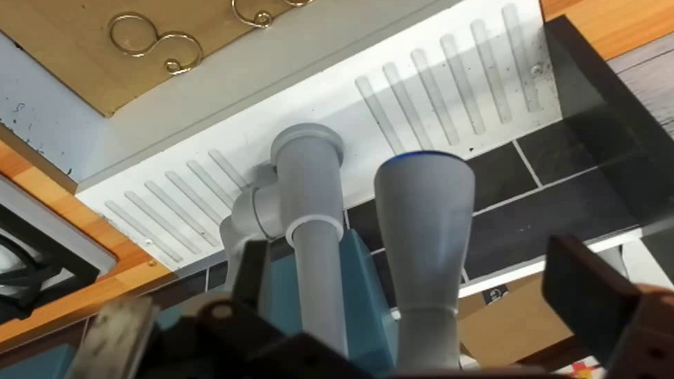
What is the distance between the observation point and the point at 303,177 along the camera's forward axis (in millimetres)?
313

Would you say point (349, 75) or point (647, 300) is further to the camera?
point (349, 75)

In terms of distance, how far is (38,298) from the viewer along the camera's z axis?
1.329 feet

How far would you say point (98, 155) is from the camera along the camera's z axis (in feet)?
1.280

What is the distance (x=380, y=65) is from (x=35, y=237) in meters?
0.273

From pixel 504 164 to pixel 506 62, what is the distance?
6.9 cm

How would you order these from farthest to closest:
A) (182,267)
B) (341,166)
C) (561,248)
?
1. (182,267)
2. (341,166)
3. (561,248)

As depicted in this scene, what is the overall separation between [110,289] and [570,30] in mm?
408

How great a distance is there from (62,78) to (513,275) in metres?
0.368

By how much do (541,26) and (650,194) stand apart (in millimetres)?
118

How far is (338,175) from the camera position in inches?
12.85

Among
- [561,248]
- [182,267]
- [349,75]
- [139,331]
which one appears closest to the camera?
[139,331]

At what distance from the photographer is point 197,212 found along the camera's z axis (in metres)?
0.387

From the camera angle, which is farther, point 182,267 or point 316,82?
point 182,267

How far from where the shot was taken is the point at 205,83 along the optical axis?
1.245ft

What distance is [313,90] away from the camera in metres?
0.321

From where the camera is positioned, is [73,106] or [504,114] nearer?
[504,114]

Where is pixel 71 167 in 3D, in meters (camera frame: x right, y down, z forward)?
(-0.199, -0.016, 0.378)

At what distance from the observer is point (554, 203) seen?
313mm

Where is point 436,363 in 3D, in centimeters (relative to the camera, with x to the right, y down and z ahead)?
(3.6, 6.2, 18.2)

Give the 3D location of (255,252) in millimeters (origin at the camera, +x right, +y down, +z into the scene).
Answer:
(-23, 18, 142)

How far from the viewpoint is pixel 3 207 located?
34.6 cm

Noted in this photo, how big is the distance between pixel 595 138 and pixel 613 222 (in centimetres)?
4.9
